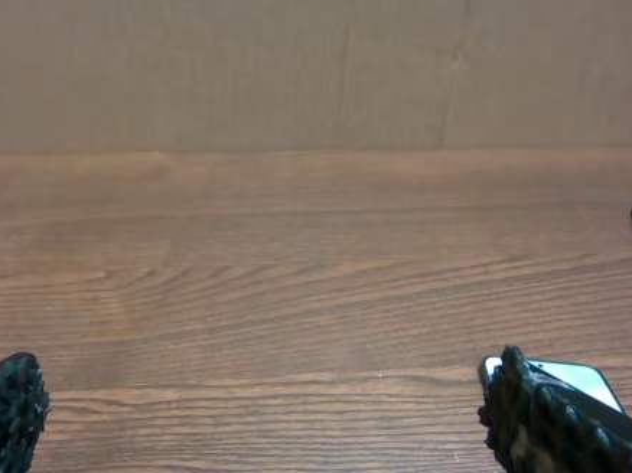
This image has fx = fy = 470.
How far across, left or right, is the phone from the jaws? Answer in a sentence.
Centering the tool tip on the phone calls for a sideways translation of 19.7 centimeters right.
How much farther forward along the gripper's axis is the phone than the fingertips? Answer in a sentence.
Along the gripper's pointing direction, the phone lies ahead of the fingertips by 14.8 centimeters.
